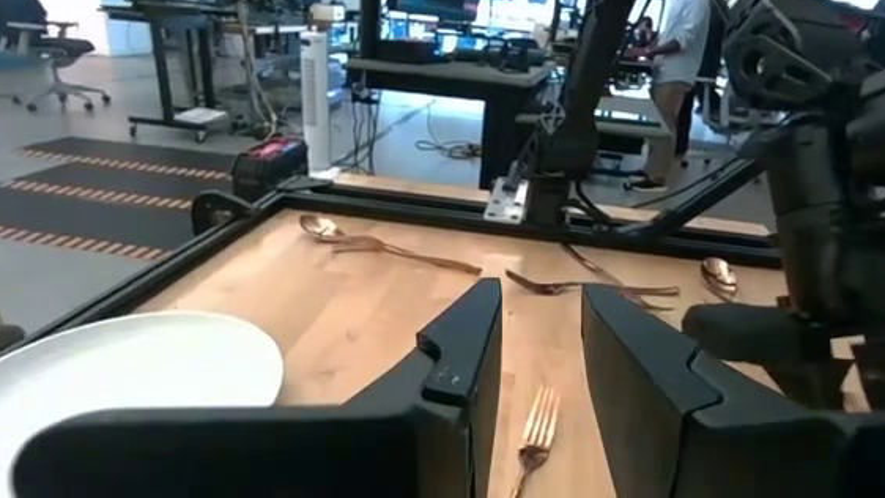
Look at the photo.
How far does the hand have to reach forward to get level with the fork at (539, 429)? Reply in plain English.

In the pointing direction, the distance still to close between the jaws and the fork at (539, 429) is 0.199 m.

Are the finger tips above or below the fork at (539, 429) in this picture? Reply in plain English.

In the picture, the finger tips are above the fork at (539, 429).

